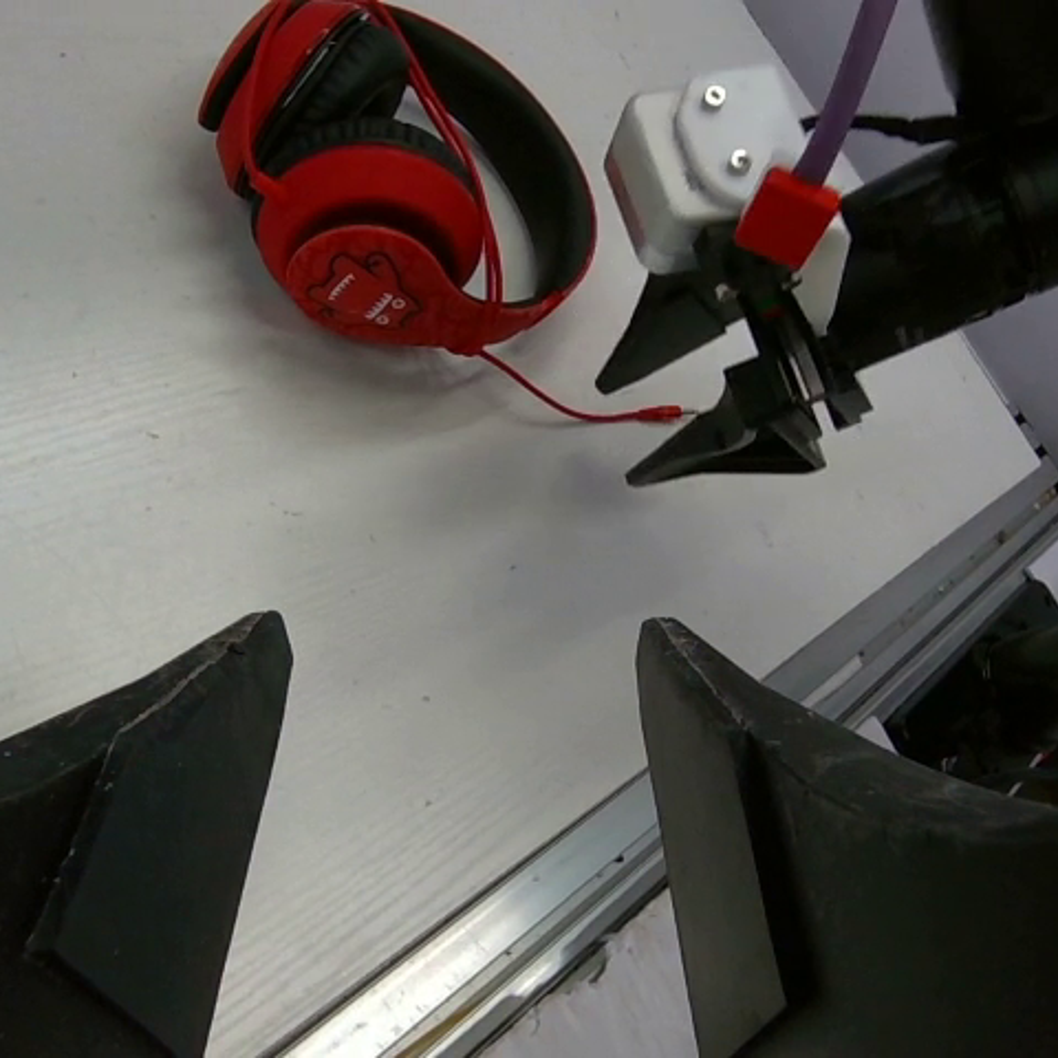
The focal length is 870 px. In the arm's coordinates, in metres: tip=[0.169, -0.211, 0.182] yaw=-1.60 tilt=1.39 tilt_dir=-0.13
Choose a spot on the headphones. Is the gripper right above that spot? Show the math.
Headphones: pixel (371, 225)
Spot straight below the gripper: (220, 795)
Offset right in the image ≈ 0.006 m
Offset up in the image ≈ 0.183 m
Image right, in the arm's axes = (cos(yaw), sin(yaw)) = (cos(-1.60), sin(-1.60)) = (-0.029, -1.000)
Image up, in the arm's axes = (-sin(yaw), cos(yaw)) = (1.000, -0.029)
Move = offset right × image right + offset up × image up = 0.006 × (-0.029, -1.000) + 0.183 × (1.000, -0.029) = (0.183, -0.011) m
Target = tip + move = (0.169, -0.211) + (0.183, -0.011) = (0.352, -0.222) m
Distance to move = √(0.183² + (-0.011)²) = 0.183 m
Lined up (within 0.02 m)? 0.183 ≥ 0.02, so no
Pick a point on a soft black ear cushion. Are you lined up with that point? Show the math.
Soft black ear cushion: pixel (362, 131)
Spot straight below the gripper: (220, 795)
Offset right in the image ≈ -0.004 m
Offset up in the image ≈ 0.216 m
Image right, in the arm's axes = (cos(yaw), sin(yaw)) = (cos(-1.60), sin(-1.60)) = (-0.029, -1.000)
Image up, in the arm's axes = (-sin(yaw), cos(yaw)) = (1.000, -0.029)
Move = offset right × image right + offset up × image up = -0.004 × (-0.029, -1.000) + 0.216 × (1.000, -0.029) = (0.216, -0.002) m
Target = tip + move = (0.169, -0.211) + (0.216, -0.002) = (0.385, -0.213) m
Distance to move = √(0.216² + (-0.002)²) = 0.216 m
Lined up (within 0.02 m)? 0.216 ≥ 0.02, so no
